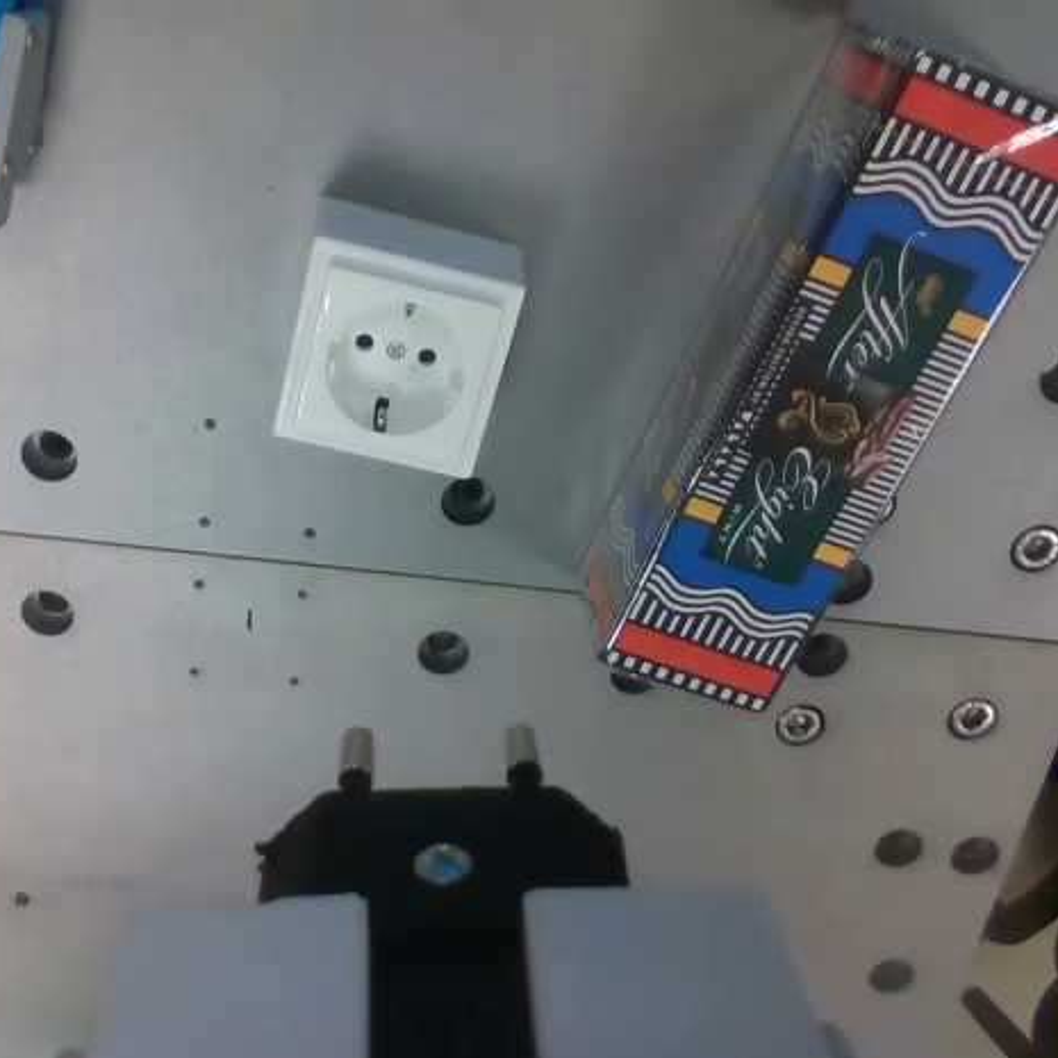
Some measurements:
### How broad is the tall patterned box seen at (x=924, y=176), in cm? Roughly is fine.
It measures about 7 centimetres.

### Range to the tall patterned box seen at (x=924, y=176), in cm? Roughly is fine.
Looks like 36 centimetres.

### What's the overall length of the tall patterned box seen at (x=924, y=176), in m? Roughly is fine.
Probably 0.19 metres.

